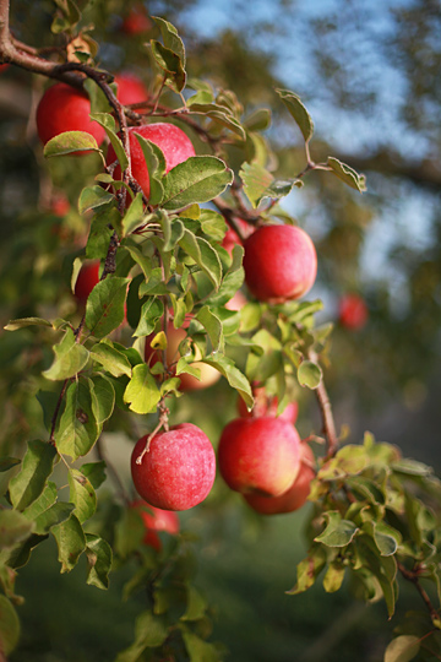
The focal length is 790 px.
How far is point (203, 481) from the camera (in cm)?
73.1
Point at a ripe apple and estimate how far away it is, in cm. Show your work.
Pixel: (163, 141)
Edge pixels: (108, 164), (186, 136)
Apparent size = sqrt((186 - 108)**2 + (164 - 136)**2) = 83 px
True size ~ 7.6 cm
Distance = focal length * true size / apparent size = 790 * 7.6 / 83 = 72.3 cm
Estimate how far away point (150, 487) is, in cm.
72.1
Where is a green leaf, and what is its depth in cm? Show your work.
Pixel: (77, 422)
Edge pixels: (74, 459), (81, 381)
Apparent size = sqrt((81 - 74)**2 + (459 - 381)**2) = 78 px
True size ~ 6.5 cm
Distance = focal length * true size / apparent size = 790 * 6.5 / 78 = 65.8 cm
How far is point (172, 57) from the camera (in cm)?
72.3
